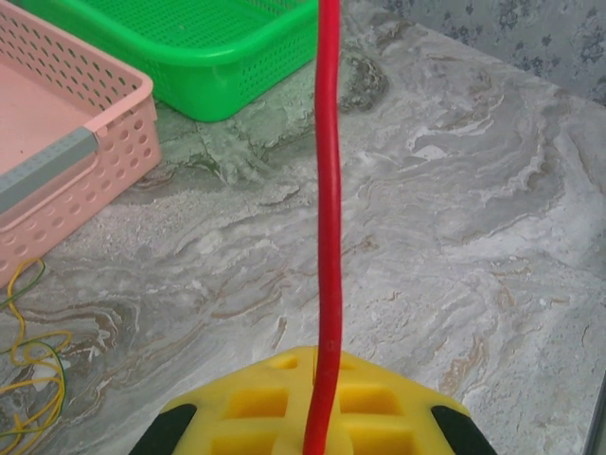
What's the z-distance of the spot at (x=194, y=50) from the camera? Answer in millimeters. 277 millimeters.
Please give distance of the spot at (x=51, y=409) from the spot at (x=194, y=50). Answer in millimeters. 258 millimeters.
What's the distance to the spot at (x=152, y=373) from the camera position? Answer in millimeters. 238 millimeters.
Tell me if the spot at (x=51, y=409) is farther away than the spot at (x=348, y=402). Yes.
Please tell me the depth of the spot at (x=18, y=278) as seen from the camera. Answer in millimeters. 266 millimeters.
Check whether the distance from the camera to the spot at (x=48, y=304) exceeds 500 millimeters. No.
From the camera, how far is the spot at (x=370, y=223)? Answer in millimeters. 319 millimeters.
